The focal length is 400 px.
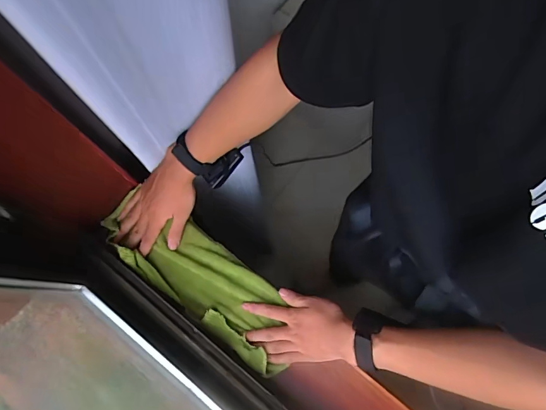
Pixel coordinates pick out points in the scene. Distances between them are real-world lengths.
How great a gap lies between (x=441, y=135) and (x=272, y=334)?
0.40 meters

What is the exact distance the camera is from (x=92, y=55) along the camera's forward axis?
1.123 feet

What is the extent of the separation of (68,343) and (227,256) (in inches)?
10.93

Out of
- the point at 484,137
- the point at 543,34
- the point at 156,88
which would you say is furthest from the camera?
the point at 156,88

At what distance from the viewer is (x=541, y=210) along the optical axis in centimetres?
24.1

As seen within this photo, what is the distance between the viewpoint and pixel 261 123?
50.9 cm

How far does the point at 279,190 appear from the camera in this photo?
142.5cm

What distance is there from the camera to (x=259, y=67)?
46.2cm

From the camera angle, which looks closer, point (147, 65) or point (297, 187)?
point (147, 65)

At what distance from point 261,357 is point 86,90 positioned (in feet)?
1.37

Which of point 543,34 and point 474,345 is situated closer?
point 543,34

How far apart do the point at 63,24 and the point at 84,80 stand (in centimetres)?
7.5

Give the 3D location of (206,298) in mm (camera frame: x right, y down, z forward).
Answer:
(-101, 144, 611)

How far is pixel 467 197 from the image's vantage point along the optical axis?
0.988 ft

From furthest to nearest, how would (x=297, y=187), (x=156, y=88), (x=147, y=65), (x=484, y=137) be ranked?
(x=297, y=187)
(x=156, y=88)
(x=147, y=65)
(x=484, y=137)

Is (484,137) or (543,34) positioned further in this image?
(484,137)

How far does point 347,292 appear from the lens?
4.672 ft

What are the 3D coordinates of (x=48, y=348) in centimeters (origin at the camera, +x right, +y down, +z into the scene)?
(-34.7, 22.3, 62.4)

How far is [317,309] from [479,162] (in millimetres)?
337

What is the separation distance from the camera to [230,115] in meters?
0.51

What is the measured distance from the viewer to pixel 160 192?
2.003 feet

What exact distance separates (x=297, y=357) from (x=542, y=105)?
1.564ft

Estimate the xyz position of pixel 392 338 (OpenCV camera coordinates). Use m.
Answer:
(0.142, 0.158, 0.468)
